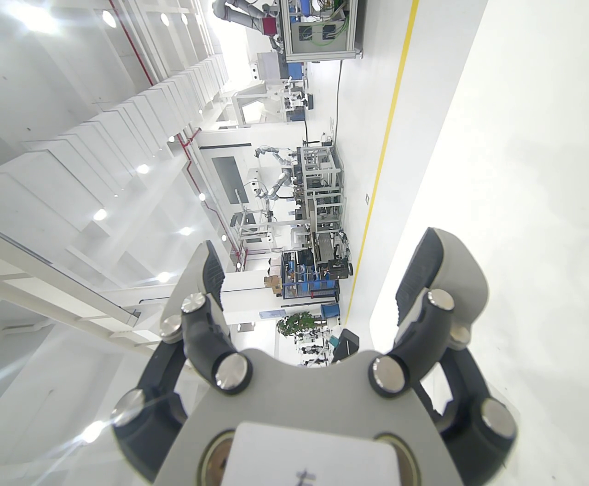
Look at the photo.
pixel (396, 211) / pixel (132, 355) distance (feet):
23.8
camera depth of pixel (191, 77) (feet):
16.7
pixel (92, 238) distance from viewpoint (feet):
14.0
